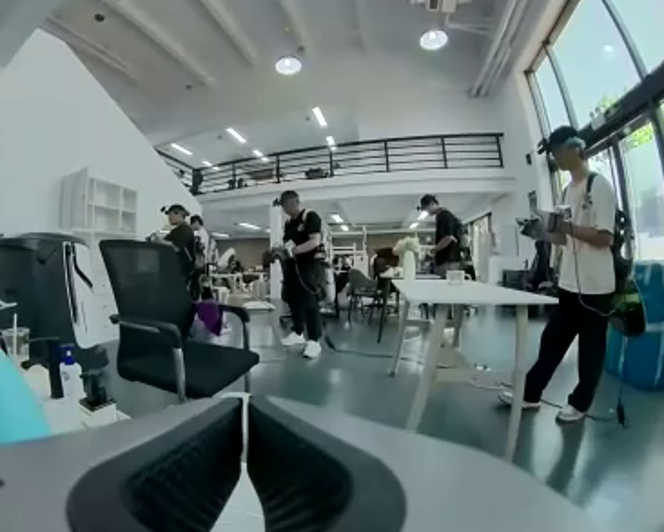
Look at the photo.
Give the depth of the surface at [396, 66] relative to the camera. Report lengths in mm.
about 5525 millimetres
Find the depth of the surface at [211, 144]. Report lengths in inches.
about 271.8 inches
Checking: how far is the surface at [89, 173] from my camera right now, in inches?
about 81.0 inches
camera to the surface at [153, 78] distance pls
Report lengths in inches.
about 204.0 inches
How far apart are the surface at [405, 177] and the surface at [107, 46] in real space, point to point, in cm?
about 732.4 centimetres
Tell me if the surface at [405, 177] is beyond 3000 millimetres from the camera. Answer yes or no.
yes
